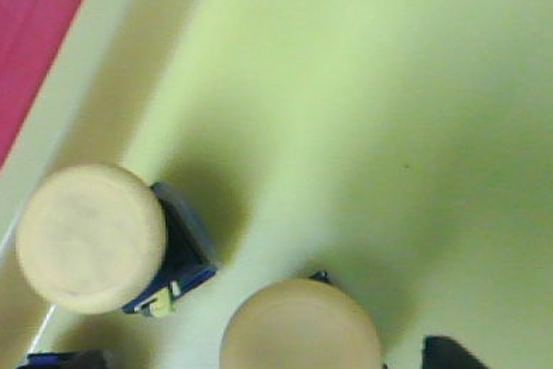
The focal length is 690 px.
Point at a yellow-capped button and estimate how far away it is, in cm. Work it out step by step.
Location: (300, 349)
Endpoints: (221, 362), (381, 362)
Apparent size = 381 − 221 = 160 px
True size ≈ 3.8 cm
Depth = focal length × true size / apparent size = 690 × 3.8 / 160 = 16.4 cm
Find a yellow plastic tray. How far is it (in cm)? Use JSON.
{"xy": [436, 95], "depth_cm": 23.7}
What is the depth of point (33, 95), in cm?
23.1
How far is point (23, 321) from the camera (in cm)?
24.6
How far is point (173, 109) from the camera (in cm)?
25.3
